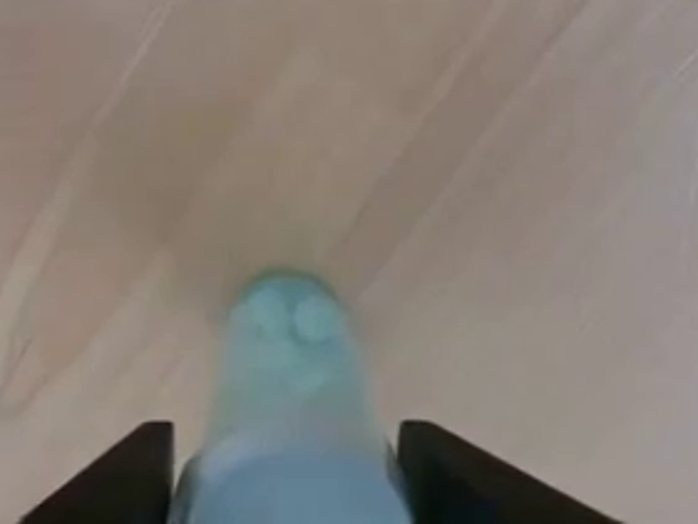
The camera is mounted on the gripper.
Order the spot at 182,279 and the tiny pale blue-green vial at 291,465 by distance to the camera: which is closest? The tiny pale blue-green vial at 291,465
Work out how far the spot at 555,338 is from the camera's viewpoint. 157 millimetres
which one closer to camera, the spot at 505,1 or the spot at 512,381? The spot at 505,1
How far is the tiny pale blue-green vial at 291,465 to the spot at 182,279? 59 millimetres
